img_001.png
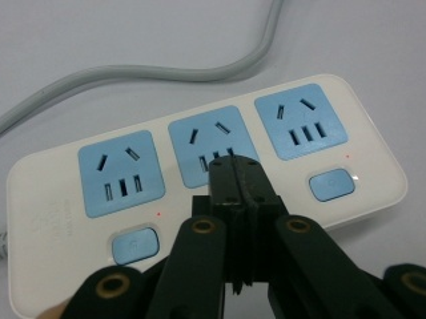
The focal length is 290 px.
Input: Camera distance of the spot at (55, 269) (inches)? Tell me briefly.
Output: 4.3 inches, roughly.
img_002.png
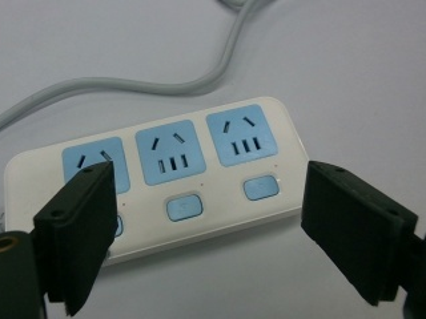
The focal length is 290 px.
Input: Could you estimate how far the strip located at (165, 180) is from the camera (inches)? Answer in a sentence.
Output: Its depth is about 6.1 inches.
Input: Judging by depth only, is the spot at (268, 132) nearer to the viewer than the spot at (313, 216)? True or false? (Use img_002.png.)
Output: False.
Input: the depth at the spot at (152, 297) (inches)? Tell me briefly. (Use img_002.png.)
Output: Close to 6.3 inches.
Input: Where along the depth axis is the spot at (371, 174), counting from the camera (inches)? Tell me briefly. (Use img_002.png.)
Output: Around 7.9 inches.
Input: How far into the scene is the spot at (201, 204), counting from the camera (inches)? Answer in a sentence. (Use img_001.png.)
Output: That's 3.5 inches.
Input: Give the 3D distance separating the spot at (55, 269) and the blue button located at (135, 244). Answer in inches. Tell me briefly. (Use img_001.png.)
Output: Just about 1.3 inches.
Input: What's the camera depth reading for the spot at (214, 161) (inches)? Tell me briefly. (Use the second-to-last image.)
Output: 4.1 inches, roughly.
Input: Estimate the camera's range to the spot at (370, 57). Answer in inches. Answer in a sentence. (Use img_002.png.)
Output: I'd estimate 9.5 inches.
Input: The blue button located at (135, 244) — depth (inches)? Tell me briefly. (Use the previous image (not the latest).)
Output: Around 4.5 inches.
